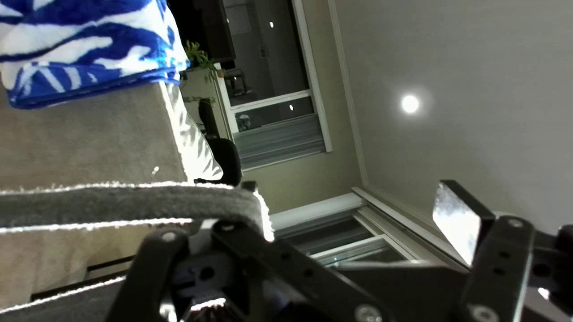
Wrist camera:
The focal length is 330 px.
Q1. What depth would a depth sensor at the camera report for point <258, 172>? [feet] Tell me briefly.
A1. Somewhere near 12.7 ft.

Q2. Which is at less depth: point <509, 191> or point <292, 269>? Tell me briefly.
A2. Point <292, 269>, I think.

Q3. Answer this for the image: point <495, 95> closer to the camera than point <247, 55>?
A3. Yes.

